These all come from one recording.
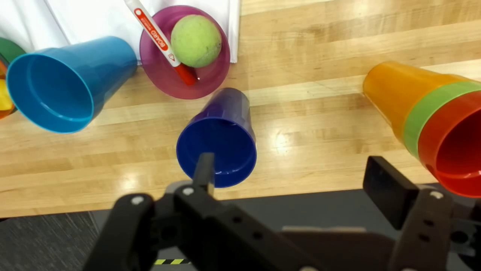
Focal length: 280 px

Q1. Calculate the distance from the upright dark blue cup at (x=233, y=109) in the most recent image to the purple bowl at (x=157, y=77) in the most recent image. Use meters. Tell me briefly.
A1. Looks like 0.132 meters.

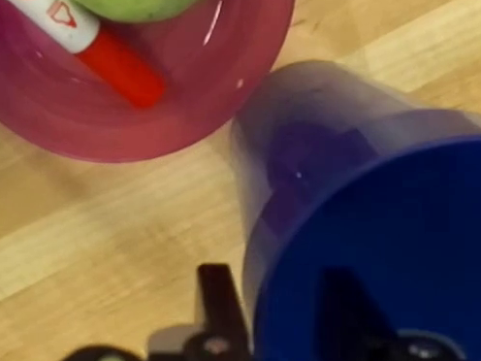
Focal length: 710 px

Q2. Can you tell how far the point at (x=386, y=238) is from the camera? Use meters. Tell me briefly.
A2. Roughly 0.211 meters.

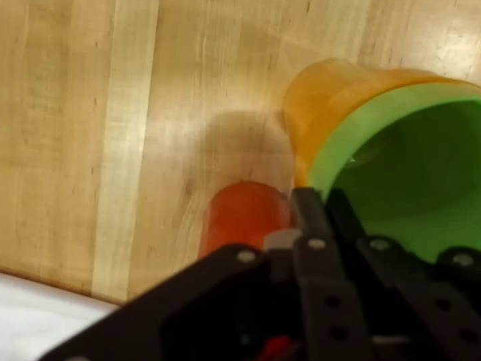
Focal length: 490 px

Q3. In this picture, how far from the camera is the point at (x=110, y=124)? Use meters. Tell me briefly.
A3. Depth: 0.328 meters.

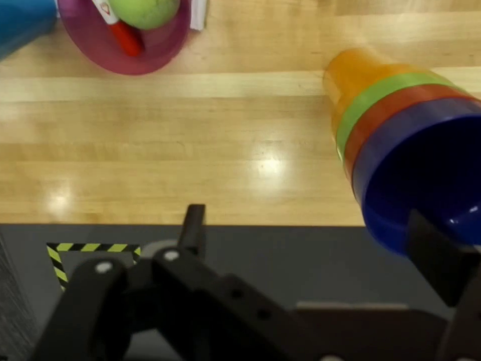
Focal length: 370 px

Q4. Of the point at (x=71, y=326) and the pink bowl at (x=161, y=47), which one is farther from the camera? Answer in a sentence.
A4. My answer is the pink bowl at (x=161, y=47).

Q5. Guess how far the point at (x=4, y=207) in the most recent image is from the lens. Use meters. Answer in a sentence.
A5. Its depth is about 0.494 meters.

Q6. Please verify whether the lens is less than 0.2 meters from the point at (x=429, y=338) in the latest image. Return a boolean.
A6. True

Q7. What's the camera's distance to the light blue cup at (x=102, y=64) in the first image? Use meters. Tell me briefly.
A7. Around 0.317 meters.

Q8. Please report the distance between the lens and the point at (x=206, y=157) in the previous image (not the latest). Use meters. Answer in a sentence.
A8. Its depth is about 0.337 meters.

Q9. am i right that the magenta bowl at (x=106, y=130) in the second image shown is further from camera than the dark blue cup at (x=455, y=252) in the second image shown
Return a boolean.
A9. True

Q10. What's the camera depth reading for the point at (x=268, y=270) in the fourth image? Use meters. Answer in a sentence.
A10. The depth is 1.710 meters.

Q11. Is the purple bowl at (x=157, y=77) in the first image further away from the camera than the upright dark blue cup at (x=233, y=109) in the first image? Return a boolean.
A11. True

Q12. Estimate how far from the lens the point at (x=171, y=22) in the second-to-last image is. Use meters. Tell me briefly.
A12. Roughly 0.307 meters from the viewpoint.

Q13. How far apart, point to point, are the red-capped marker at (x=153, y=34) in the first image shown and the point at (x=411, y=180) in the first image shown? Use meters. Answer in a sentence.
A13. It comes to 0.458 meters.

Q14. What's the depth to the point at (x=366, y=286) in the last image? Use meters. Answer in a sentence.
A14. I'd say 1.716 meters.

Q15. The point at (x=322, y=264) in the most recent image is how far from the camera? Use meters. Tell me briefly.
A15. Roughly 1.668 meters.

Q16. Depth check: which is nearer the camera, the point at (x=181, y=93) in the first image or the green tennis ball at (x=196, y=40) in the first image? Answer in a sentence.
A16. It looks like the green tennis ball at (x=196, y=40) in the first image is nearer.

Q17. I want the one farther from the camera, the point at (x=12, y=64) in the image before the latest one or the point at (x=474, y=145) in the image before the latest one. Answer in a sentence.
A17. The more distant is the point at (x=12, y=64) in the image before the latest one.

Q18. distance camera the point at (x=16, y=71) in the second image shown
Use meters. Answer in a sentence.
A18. I'd estimate 0.253 meters.

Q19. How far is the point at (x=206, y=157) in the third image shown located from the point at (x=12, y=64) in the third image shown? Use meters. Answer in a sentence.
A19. They're about 0.138 meters apart.

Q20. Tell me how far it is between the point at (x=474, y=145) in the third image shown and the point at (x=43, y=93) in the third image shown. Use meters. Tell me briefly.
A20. approx 0.257 meters

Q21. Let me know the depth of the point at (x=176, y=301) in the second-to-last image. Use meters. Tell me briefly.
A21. Somewhere near 0.104 meters.

